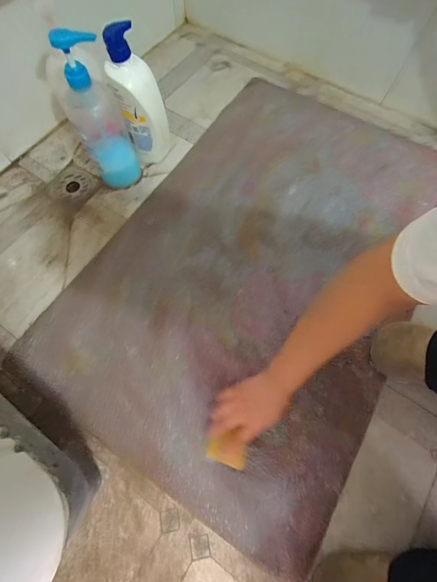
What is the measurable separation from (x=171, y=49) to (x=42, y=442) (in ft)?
3.29

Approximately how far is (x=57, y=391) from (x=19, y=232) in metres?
0.34

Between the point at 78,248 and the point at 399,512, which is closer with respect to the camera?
the point at 399,512

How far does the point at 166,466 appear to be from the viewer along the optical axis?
1.373 feet

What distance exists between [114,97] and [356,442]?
2.388 feet

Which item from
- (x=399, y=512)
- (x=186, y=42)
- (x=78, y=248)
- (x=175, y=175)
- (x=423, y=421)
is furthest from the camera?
(x=186, y=42)

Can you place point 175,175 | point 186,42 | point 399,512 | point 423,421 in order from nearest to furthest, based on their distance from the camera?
point 399,512, point 423,421, point 175,175, point 186,42

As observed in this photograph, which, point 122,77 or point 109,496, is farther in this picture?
point 122,77

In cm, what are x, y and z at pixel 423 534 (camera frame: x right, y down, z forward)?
(29.4, 34.8, 39.0)

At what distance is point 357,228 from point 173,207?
387 millimetres

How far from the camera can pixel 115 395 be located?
0.46m

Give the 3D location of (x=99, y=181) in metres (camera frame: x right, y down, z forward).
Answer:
(-0.266, -0.245, 0.609)

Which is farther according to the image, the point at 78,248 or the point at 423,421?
the point at 78,248

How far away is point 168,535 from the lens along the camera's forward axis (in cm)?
39.2

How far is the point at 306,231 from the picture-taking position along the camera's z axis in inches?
22.27

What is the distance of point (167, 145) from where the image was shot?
0.59 metres

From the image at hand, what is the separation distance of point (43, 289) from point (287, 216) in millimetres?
508

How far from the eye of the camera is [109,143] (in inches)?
21.29

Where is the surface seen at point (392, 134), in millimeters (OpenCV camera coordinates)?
(426, -383, 668)

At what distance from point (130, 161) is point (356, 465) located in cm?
70.6

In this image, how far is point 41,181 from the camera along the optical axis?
0.62 m

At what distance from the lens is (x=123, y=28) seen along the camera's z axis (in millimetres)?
439

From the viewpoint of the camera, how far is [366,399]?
45.4 centimetres
